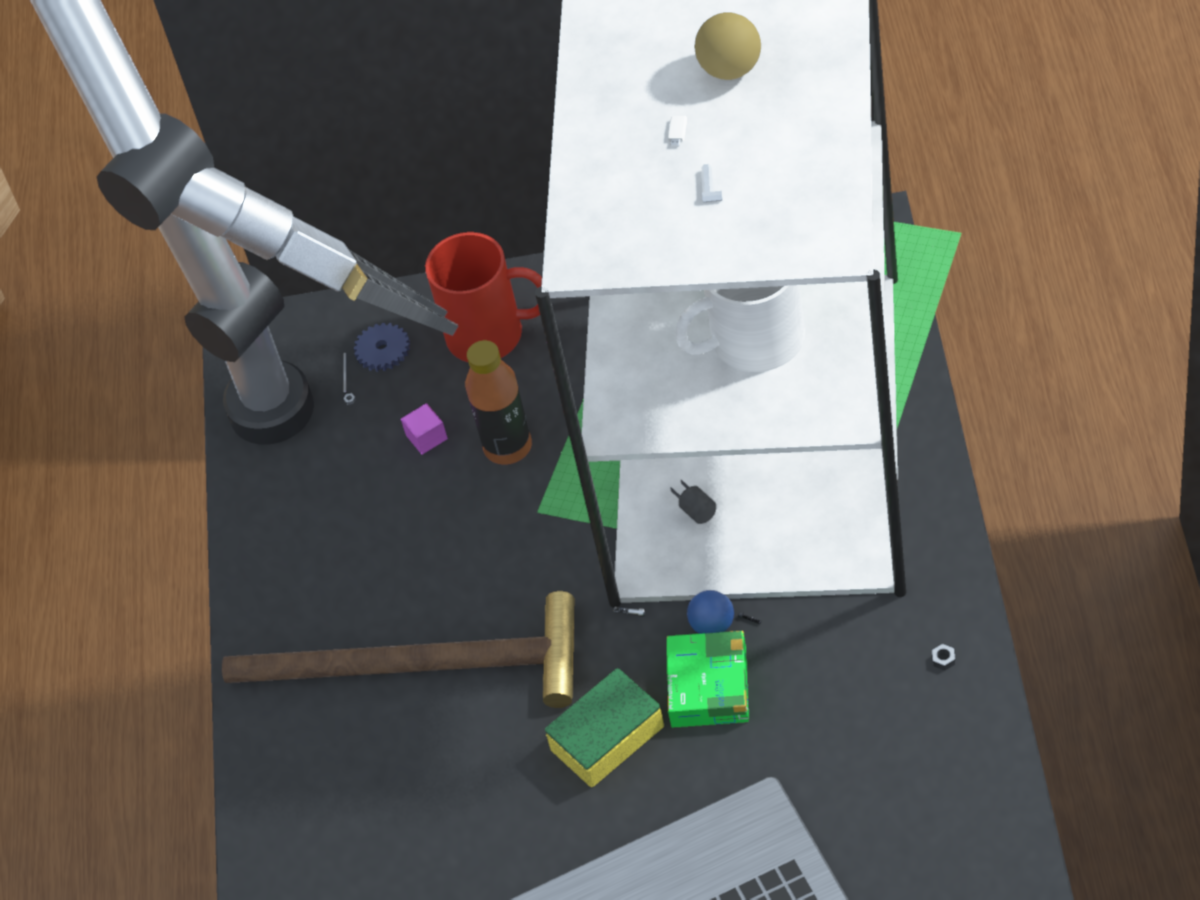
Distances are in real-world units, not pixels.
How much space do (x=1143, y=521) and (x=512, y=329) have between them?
999mm

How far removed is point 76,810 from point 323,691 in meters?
0.889

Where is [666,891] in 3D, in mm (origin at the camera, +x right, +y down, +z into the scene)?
(57, 381, 2394)

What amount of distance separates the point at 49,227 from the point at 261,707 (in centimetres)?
154.2

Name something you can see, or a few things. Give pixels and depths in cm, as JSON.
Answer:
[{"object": "hammer", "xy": [431, 657], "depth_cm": 255.6}, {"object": "nut", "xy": [943, 651], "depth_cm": 250.8}]

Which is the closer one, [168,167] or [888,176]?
[168,167]

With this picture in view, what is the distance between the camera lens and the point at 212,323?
102.96 inches

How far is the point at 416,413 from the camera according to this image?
2720 mm

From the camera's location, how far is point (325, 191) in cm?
322.3

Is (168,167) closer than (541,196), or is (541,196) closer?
(168,167)

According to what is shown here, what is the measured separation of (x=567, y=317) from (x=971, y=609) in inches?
21.21

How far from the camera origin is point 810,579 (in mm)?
2569

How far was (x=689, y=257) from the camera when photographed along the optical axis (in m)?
2.229

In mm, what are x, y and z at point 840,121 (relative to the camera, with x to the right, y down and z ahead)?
(199, -272, 2294)

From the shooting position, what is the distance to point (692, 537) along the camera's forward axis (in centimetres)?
261.5

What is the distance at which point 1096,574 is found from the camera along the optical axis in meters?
3.360

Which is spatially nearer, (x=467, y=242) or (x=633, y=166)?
(x=633, y=166)

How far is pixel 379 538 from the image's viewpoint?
8.771 ft
